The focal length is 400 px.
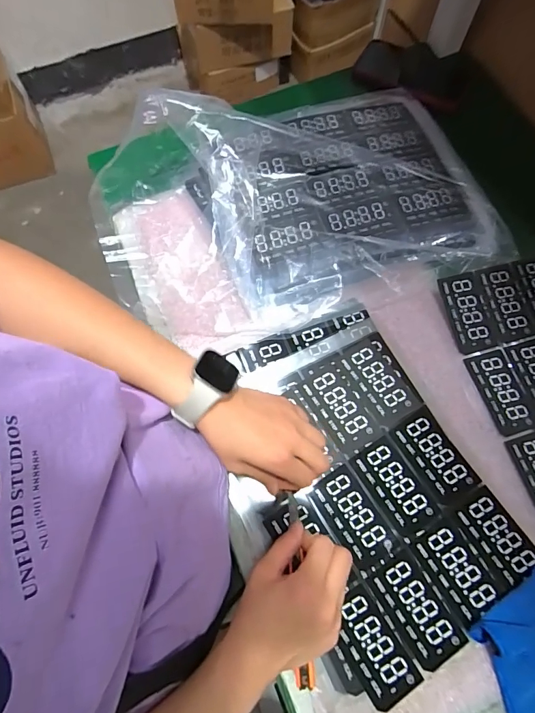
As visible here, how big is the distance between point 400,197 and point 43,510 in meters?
0.490

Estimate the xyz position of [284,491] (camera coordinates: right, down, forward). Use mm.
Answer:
(16, 133, 389)

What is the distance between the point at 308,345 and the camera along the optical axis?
451 millimetres

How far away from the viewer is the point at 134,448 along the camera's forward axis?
278 millimetres

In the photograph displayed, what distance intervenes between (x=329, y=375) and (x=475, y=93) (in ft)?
1.645

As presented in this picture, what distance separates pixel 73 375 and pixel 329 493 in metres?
0.273

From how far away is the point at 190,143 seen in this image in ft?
1.567

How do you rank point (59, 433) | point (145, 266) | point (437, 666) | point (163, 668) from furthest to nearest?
point (145, 266) → point (437, 666) → point (163, 668) → point (59, 433)

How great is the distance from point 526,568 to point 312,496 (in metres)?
0.207

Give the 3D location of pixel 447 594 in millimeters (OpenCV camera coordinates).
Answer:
(167, 221, 369)

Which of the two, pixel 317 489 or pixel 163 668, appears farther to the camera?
pixel 317 489

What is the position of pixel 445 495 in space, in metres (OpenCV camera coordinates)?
(0.177, 0.139, 0.395)

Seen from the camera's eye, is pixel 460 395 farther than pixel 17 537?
Yes

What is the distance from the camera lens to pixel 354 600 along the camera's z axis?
0.369m

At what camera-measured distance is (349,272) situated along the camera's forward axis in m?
0.458

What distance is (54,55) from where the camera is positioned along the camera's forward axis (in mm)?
1513

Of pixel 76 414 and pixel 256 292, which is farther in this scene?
pixel 256 292

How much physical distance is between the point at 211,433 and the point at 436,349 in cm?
27.2

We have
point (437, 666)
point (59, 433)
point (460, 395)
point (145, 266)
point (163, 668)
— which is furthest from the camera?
point (145, 266)

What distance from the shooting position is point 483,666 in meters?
0.353

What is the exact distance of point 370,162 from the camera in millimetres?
509

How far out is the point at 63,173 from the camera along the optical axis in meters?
1.475

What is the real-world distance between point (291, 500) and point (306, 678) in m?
0.141
